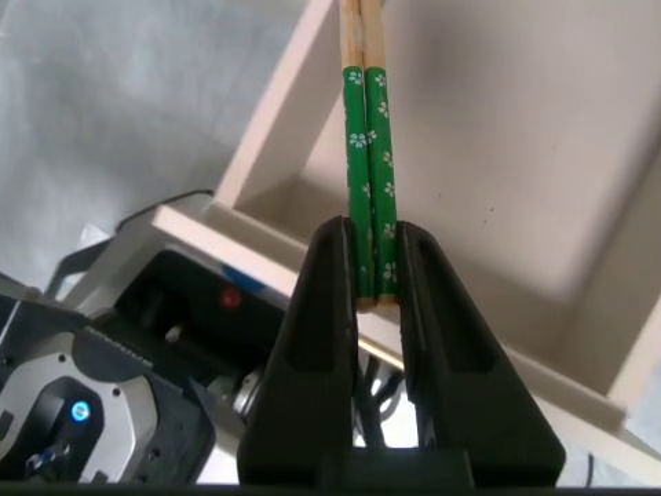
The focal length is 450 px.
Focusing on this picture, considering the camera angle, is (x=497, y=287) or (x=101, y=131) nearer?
(x=497, y=287)

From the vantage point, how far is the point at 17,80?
0.989m

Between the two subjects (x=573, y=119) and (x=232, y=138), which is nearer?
(x=573, y=119)

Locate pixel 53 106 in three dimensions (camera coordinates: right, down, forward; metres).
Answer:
(-0.596, -0.304, 0.974)

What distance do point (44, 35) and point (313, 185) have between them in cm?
84.3

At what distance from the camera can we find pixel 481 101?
1.652 feet

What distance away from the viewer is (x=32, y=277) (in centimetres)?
99.1

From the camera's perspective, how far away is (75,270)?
2.381 ft

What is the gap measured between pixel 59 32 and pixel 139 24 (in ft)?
0.615

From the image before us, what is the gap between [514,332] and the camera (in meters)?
0.498

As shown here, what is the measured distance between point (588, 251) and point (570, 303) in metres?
0.060

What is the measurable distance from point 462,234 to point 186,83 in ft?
2.236

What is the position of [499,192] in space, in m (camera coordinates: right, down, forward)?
(0.190, -0.062, 0.501)

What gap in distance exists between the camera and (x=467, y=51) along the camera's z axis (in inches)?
19.73

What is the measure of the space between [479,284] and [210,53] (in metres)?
0.723

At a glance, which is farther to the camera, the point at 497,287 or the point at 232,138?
the point at 232,138

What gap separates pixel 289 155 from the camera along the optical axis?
0.471m

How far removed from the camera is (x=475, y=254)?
0.507 m

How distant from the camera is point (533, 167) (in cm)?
49.3

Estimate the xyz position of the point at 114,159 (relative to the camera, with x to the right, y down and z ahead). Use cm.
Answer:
(-44.9, -18.5, 94.5)

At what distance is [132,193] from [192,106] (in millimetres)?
217
